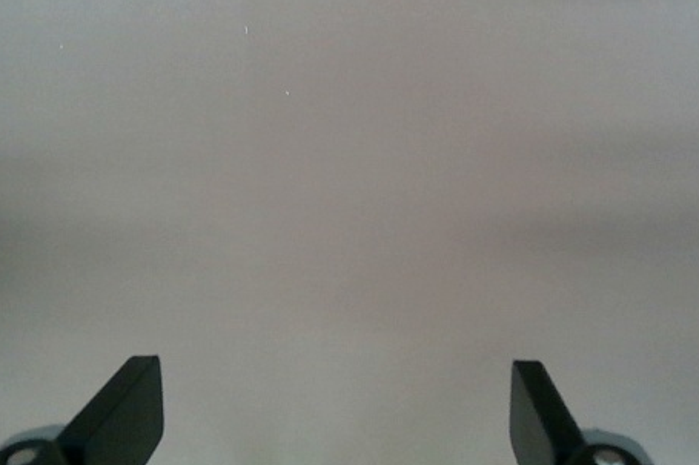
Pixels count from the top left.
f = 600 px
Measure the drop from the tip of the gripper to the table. 0.411 m
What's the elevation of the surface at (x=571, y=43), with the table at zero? 0.000 m
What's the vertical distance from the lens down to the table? 0.554 m
